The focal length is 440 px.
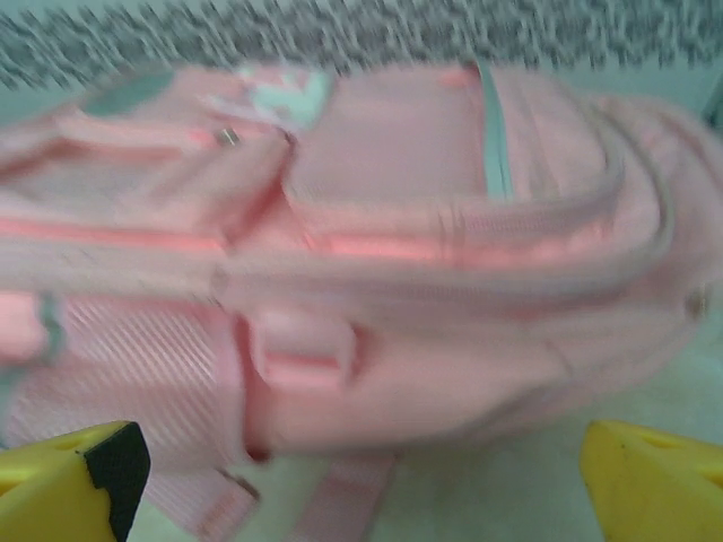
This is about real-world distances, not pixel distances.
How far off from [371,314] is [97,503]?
10.4 cm

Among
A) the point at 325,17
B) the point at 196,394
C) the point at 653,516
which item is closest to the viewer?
the point at 653,516

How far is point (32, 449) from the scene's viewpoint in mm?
77

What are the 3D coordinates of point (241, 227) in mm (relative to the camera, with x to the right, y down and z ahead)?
(-52, -19, 188)

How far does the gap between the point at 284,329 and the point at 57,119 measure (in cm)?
22.7

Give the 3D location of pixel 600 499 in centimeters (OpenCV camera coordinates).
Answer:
(4.7, 4.6, 8.7)

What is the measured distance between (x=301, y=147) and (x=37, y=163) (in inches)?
5.33

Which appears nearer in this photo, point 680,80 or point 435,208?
point 435,208

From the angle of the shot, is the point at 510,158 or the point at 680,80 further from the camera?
the point at 680,80

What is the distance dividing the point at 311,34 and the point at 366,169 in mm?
290

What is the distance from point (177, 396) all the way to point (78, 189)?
0.389 ft

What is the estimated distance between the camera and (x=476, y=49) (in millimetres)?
427

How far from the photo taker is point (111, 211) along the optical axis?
18.3 centimetres

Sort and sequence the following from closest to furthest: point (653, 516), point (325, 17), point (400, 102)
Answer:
point (653, 516) → point (400, 102) → point (325, 17)

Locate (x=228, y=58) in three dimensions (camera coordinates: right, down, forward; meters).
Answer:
(-0.139, -0.219, 0.451)

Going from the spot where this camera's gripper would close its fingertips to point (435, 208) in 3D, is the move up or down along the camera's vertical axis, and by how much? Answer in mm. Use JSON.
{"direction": "up", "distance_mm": 60}

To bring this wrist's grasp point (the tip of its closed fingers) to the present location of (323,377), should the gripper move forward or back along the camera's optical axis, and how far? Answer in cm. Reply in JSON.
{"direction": "forward", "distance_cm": 7.5}

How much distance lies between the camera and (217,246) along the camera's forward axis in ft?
0.574

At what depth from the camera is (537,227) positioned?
166 mm

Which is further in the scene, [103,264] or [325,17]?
[325,17]

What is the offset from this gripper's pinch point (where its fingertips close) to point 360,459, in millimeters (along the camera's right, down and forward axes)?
(-2, 50, 107)

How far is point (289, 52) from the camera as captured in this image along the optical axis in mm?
443

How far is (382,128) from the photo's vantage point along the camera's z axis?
25.5 centimetres

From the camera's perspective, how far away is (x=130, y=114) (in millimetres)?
295

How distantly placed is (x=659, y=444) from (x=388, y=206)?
122 millimetres

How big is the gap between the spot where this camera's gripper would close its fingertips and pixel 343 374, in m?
0.076

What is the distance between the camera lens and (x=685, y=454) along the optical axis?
0.241ft
